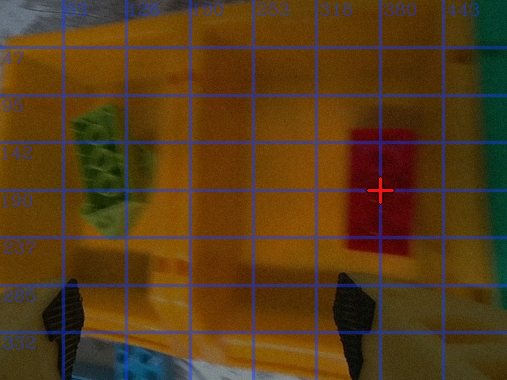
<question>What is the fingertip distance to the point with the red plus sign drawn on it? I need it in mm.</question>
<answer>141 millimetres</answer>
